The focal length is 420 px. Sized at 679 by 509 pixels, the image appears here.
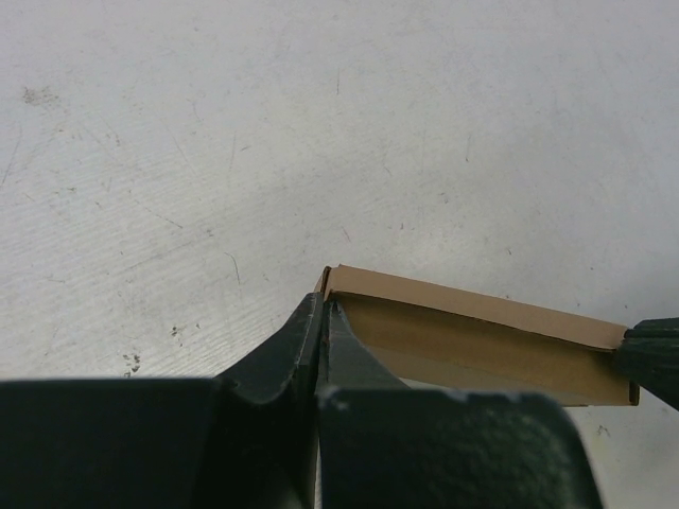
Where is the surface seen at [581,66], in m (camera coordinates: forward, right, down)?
(0.325, 0.193, -0.152)

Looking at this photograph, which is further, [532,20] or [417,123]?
[532,20]

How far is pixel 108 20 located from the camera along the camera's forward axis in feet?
0.884

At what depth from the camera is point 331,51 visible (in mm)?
291

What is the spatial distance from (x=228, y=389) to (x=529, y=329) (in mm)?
139

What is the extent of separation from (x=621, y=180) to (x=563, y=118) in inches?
2.40

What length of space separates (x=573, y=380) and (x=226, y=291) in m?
0.171

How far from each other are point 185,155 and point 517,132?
0.226 metres

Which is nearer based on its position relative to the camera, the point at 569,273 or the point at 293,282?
the point at 293,282

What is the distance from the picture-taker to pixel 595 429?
0.239 m

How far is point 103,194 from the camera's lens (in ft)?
0.772

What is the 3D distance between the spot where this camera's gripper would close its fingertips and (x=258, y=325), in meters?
0.089

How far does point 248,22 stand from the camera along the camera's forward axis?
0.287 metres

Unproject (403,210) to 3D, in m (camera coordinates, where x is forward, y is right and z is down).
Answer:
(0.262, 0.042, -0.031)

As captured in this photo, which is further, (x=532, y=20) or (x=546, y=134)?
(x=532, y=20)

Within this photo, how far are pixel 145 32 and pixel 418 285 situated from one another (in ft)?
0.829

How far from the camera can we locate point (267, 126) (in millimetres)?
265

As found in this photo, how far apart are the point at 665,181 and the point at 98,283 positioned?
1.262ft

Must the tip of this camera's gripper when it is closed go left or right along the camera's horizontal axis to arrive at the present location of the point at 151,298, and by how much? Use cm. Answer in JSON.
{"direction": "left", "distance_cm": 9.5}

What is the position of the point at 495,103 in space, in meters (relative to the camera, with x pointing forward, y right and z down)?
(0.300, 0.115, -0.113)

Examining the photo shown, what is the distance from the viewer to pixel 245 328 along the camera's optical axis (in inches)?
8.90

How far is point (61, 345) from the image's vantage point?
20.9 centimetres

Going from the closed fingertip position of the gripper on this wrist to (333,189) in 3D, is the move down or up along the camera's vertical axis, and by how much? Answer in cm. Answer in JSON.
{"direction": "up", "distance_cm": 6.0}

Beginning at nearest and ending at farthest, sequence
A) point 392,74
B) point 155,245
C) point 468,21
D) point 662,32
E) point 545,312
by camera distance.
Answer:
point 545,312, point 155,245, point 392,74, point 468,21, point 662,32

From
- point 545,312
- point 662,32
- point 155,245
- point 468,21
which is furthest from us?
point 662,32

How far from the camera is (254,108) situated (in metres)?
0.267

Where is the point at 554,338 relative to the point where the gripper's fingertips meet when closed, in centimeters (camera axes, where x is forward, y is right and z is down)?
(0.5, 8.6, 1.2)
